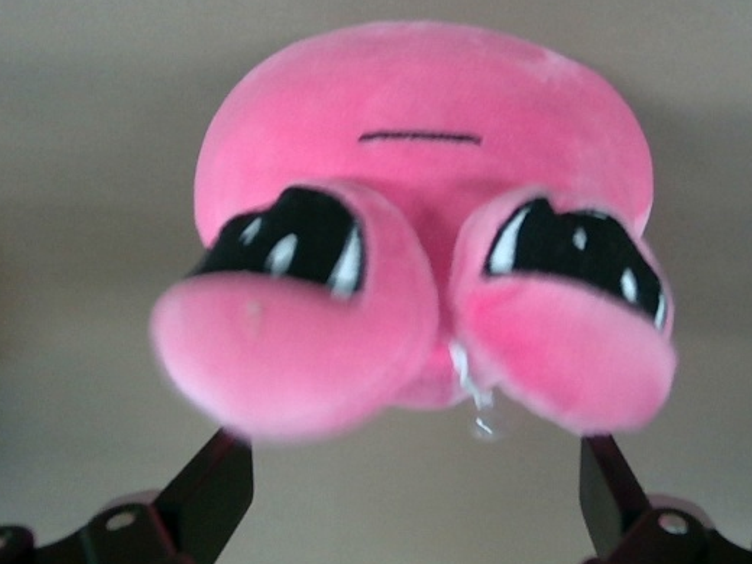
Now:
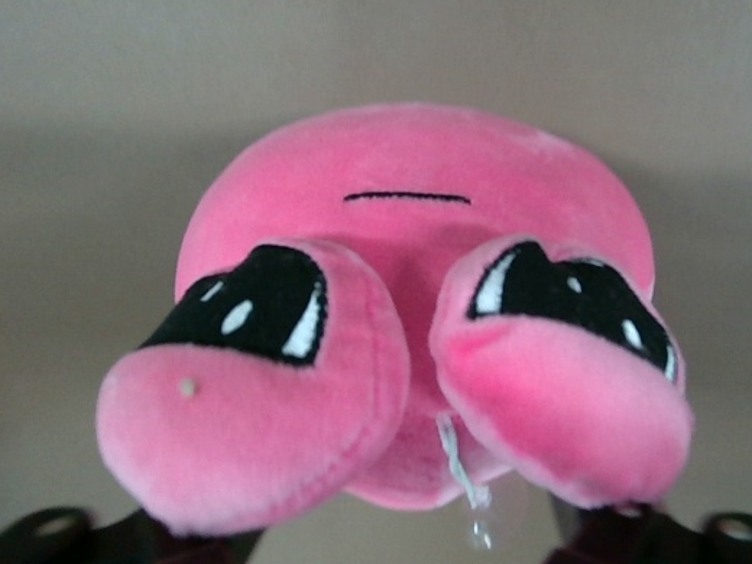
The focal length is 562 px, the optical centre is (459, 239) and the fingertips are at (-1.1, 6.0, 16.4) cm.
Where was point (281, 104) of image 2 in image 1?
[283, 17]
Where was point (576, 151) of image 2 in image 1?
[583, 74]
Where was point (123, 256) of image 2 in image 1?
[136, 180]
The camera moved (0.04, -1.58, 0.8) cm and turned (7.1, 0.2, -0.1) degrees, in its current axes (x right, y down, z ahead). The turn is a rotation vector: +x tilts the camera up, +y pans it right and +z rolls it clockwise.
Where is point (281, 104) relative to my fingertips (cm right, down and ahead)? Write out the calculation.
Same point in image 1: (283, 17)
Lens distortion: too large to triangulate
Depth by eye ≈ 27.8 cm
Right of the camera = (x - centre x) * depth / focal length = (281 - 459) * 27.8 / 562 = -8.8 cm
Down from the camera = (y - centre y) * depth / focal length = (104 - 239) * 27.8 / 562 = -6.7 cm
From the fingertips = (right, down, depth) - fingertips = (-8.8, -6.7, 27.8) - (-1.1, 6.0, 16.4) = (-7.7, -12.7, 11.4) cm
Would the fingertips close on that exact spot? no
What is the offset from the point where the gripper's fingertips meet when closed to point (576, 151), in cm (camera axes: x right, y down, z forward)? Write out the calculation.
Same point in image 1: (583, 74)
Lens distortion: small
With the camera's turn undone = (583, 74) rotated by (-7.1, -0.2, 0.1) degrees = (578, 148)
Parallax in y = 148 - 151 = -3 px, too small to triangulate
Depth by eye ≈ 22.6 cm
Right of the camera = (x - centre x) * depth / focal length = (576 - 459) * 22.6 / 562 = 4.7 cm
Down from the camera = (y - centre y) * depth / focal length = (151 - 239) * 22.6 / 562 = -3.5 cm
From the fingertips = (right, down, depth) - fingertips = (4.7, -3.5, 22.6) - (-1.1, 6.0, 16.4) = (5.8, -9.5, 6.2) cm
Would the fingertips close on that exact spot? no
